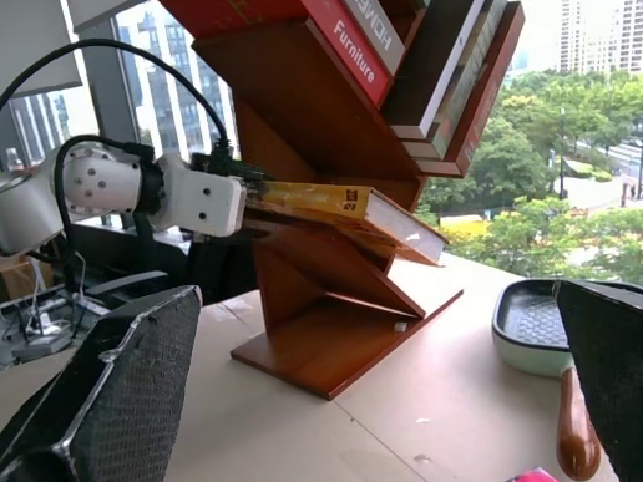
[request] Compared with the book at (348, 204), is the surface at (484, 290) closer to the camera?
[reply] No
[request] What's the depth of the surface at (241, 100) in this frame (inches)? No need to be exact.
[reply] 18 inches
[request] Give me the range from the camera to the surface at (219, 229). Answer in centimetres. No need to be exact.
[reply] 37 centimetres
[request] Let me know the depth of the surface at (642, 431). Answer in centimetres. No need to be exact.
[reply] 7 centimetres
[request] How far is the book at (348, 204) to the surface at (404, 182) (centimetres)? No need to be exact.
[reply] 18 centimetres
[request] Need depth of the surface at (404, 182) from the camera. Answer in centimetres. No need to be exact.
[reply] 51 centimetres
